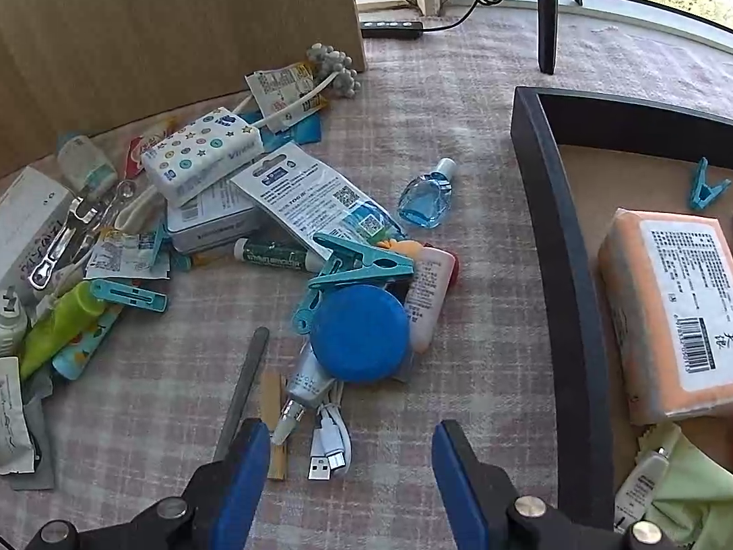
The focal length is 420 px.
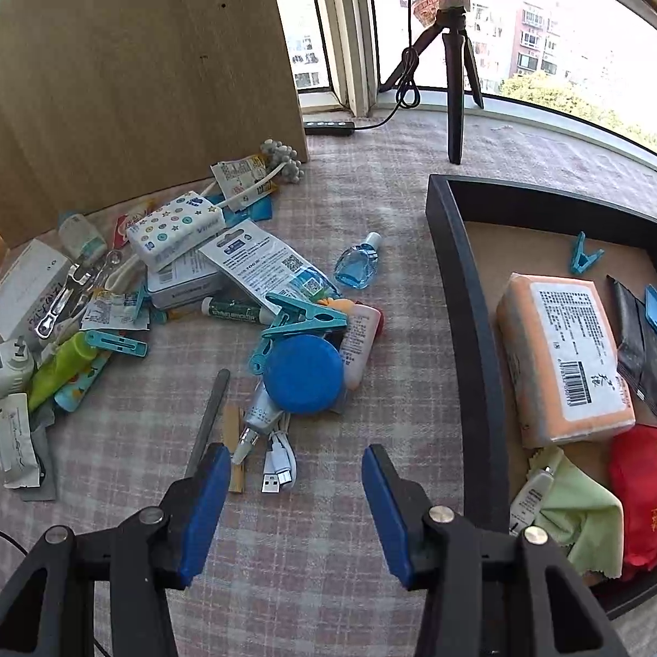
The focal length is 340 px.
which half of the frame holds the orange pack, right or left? right
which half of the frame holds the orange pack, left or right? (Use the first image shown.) right
